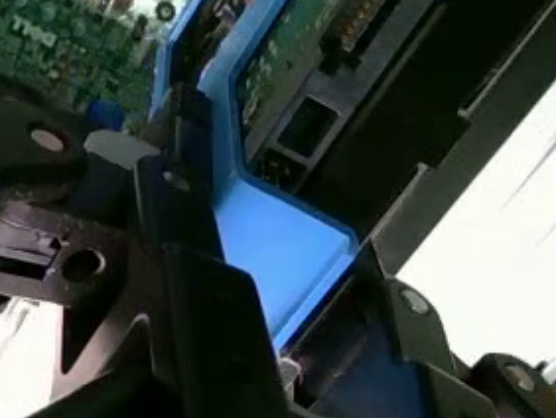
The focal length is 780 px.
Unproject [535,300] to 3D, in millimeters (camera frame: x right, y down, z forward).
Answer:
(185, 67, 585)

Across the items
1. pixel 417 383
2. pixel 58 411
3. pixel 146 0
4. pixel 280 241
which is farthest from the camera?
pixel 146 0

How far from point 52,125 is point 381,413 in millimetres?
62

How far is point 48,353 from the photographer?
1.892 ft

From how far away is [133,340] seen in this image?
9.3 centimetres

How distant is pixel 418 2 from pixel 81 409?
0.079 metres

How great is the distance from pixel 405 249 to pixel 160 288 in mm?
256

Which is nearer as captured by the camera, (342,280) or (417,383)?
(417,383)

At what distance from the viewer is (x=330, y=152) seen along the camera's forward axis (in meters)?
0.133

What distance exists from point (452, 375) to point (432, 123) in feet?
0.131

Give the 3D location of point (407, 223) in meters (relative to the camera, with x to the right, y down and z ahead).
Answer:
(0.053, 0.006, 0.332)

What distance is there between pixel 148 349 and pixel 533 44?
9.74 inches

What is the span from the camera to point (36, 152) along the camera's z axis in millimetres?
104

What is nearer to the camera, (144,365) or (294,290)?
(144,365)

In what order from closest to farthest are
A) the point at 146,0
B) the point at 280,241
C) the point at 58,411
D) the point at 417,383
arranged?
the point at 58,411, the point at 417,383, the point at 280,241, the point at 146,0

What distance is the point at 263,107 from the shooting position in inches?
5.58

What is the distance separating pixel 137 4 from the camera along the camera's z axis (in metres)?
0.434

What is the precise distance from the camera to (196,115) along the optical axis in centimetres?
15.1

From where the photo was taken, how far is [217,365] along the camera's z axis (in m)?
0.082

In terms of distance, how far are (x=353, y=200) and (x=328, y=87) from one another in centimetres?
2.0

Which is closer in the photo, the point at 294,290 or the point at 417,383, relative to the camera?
the point at 417,383

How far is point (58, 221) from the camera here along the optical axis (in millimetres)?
104

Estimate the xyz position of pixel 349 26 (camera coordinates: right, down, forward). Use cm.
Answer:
(1.1, -2.9, 12.5)
